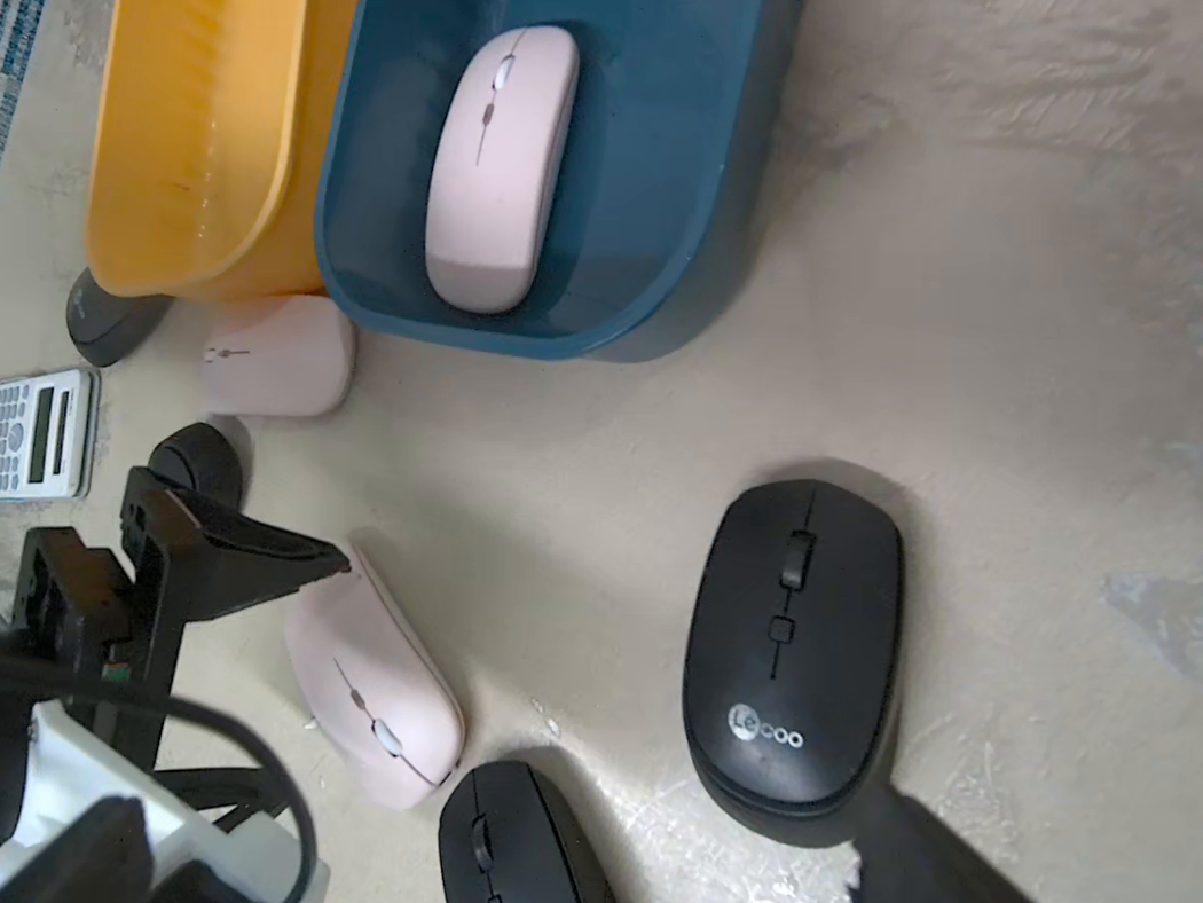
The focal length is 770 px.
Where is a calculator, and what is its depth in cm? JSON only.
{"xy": [26, 417], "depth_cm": 52.6}
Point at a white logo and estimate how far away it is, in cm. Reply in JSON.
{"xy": [745, 723], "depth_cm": 22.0}
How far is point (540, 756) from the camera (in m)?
0.290
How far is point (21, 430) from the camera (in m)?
0.529
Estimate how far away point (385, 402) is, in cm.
36.2
